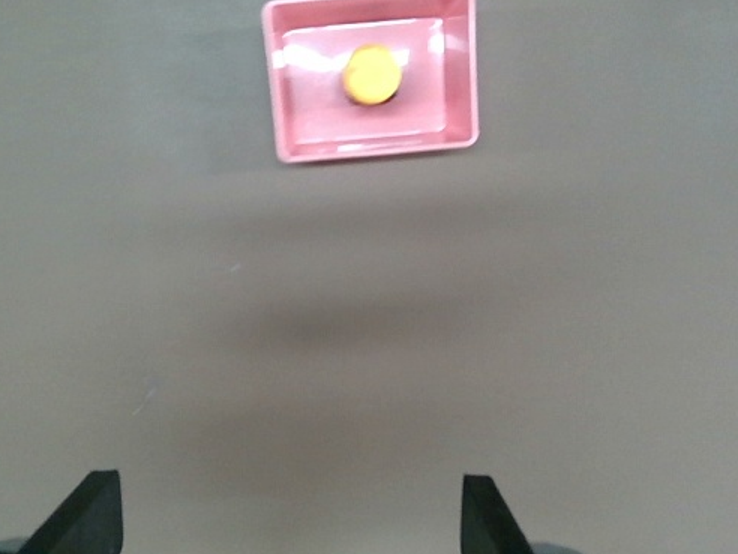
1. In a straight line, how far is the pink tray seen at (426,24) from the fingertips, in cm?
40 centimeters
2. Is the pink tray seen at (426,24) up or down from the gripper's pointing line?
up
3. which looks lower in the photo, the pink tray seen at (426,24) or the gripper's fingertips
the gripper's fingertips
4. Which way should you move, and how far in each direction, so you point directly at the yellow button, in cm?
4 centimeters to the right, 17 centimeters up
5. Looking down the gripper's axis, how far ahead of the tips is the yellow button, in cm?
25 centimeters
